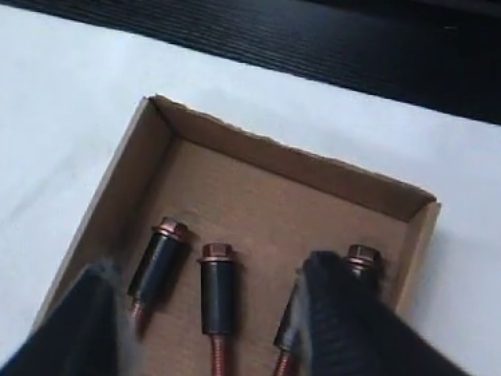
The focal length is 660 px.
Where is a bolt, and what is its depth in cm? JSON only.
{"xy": [217, 260], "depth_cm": 35.5}
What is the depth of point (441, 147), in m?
0.378
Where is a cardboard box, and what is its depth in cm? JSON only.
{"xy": [264, 197], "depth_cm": 37.6}
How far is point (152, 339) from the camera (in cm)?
35.8
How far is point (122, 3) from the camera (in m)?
0.450
